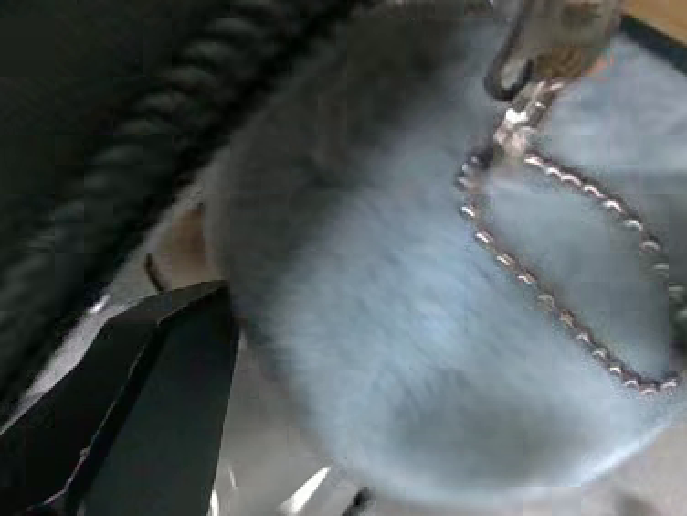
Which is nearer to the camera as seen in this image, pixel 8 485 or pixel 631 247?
pixel 8 485

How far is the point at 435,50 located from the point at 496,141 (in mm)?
13

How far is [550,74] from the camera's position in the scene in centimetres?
7.4

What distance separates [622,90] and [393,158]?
27 millimetres

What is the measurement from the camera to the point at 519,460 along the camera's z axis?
9.3 cm

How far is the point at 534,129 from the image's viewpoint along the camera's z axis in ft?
0.266

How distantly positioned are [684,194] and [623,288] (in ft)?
0.045

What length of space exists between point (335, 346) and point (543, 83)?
4.1 cm

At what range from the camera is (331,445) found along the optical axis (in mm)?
97

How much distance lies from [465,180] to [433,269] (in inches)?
0.46

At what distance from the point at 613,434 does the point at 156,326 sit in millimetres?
59

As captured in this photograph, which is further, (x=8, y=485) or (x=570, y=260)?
(x=570, y=260)

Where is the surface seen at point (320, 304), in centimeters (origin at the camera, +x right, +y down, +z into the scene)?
(-0.3, 0.6, 9.1)

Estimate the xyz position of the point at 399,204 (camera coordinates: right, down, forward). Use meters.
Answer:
(0.007, -0.007, 0.087)

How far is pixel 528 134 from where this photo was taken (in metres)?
0.082

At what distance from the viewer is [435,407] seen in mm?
93

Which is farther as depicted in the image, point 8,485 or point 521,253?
point 521,253

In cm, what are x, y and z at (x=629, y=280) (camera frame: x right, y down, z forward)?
(3.5, 0.3, 8.7)

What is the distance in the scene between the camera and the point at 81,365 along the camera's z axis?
7.7cm

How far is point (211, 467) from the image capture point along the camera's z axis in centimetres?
8.8

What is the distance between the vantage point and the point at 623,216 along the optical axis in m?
0.085
